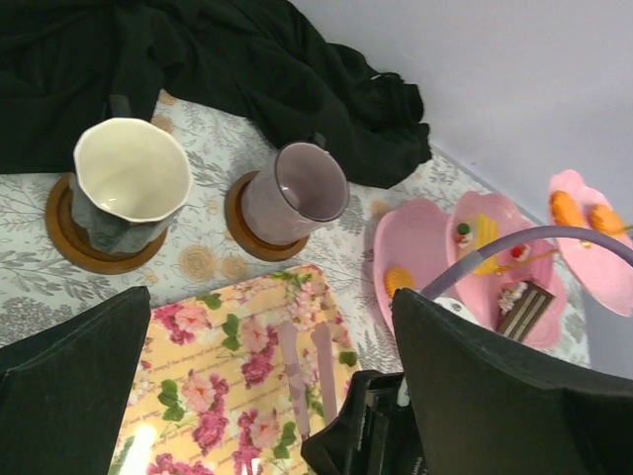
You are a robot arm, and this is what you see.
In this photo, of pixel (104,435) and pixel (544,61), the more distant one is pixel (544,61).
The distance separating pixel (313,126) and pixel (544,61) is roughly 34.9 cm.
The camera is separated from pixel (534,166) by 78.2 cm.
Of pixel (579,303) and pixel (409,281), the camera is farther from pixel (579,303).
Pixel (313,126) has a depth from the camera of 50.4 cm.
The direct distance between pixel (409,281) and pixel (579,303) works out to 45.4 cm.
The distance between the lens and pixel (189,271) is 41.7 cm.
